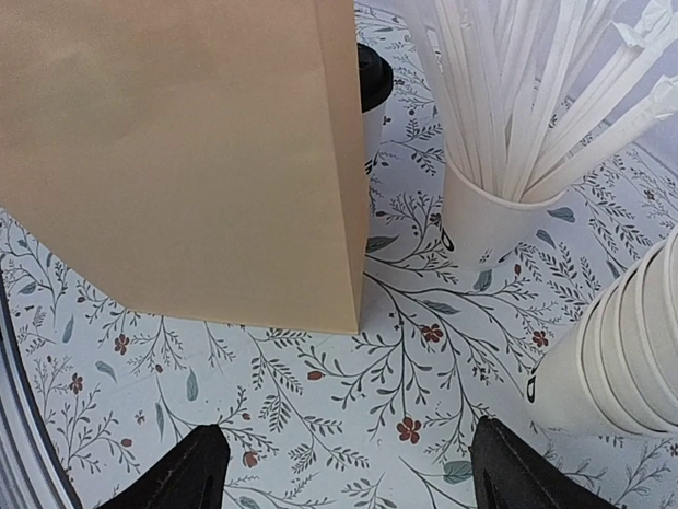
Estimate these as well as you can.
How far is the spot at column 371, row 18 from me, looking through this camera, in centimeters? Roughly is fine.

54 cm

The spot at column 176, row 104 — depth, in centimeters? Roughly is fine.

10 cm

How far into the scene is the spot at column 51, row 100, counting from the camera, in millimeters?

98 mm

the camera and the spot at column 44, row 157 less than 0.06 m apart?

No

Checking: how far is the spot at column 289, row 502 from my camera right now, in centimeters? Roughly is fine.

22 cm

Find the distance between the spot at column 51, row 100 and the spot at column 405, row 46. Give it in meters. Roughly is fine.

0.50 m

